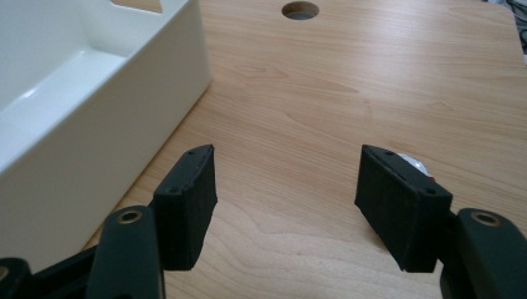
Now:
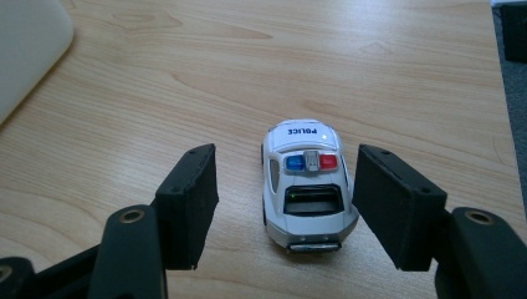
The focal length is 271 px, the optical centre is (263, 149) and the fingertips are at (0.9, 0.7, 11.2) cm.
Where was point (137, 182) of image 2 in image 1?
[272, 188]
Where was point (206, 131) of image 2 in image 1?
[318, 156]
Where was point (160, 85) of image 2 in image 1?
[278, 120]
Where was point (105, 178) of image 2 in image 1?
[247, 184]
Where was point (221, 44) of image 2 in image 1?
[320, 94]
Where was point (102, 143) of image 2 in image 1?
[240, 159]
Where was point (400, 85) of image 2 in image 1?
[462, 135]
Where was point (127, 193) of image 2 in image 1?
[266, 196]
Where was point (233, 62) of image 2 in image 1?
[331, 108]
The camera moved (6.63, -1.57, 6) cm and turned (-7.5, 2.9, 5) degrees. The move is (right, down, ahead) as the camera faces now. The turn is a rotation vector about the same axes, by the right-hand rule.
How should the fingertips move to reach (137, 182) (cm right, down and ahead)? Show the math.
Match in image 1: (272, 188)
Lens distortion: small
With the camera's turn undone = (272, 188) rotated by (7.5, -2.9, -5) degrees = (260, 152)
Disparity in x = 260 − 137 = 123 px
Pixels from centre = 260 − 263 = -3 px
Depth = (focal length × move right − pixels from centre × move ahead) / disparity = (271 × 6.63 − (-3) × 6) / 123 = (1796.73 − (-18)) / 123 = 1814.73 / 123 = 14.8 cm
Right of the camera = (x − centre x) × depth / focal length = (137 − 263) × 14.8 / 271 = -6.9 cm
Down from the camera = (y − centre y) × depth / focal length = (182 − 149) × 14.8 / 271 = 1.8 cm
From the fingertips = (right, down, depth) − fingertips = (-6.9, 1.8, 14.8) − (0.9, 0.7, 11.2) = (-7.8, 1.1, 3.6) cm
Between the fingers? no
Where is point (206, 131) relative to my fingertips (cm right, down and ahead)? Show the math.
Match in image 1: (318, 156)
Lens distortion: small
With the camera's turn undone = (318, 156) rotated by (7.5, -2.9, -5) degrees = (303, 116)
Disparity in x = 303 − 206 = 97 px
Pixels from centre = 303 − 263 = 40 px
Depth = (focal length × move right − pixels from centre × move ahead) / disparity = (271 × 6.63 − 40 × 6) / 97 = (1796.73 − 240) / 97 = 1556.73 / 97 = 16.0 cm
Right of the camera = (x − centre x) × depth / focal length = (206 − 263) × 16.0 / 271 = -3.4 cm
Down from the camera = (y − centre y) × depth / focal length = (131 − 149) × 16.0 / 271 = -1.1 cm
From the fingertips = (right, down, depth) − fingertips = (-3.4, -1.1, 16.0) − (0.9, 0.7, 11.2) = (-4.3, -1.8, 4.8) cm
Between the fingers? no
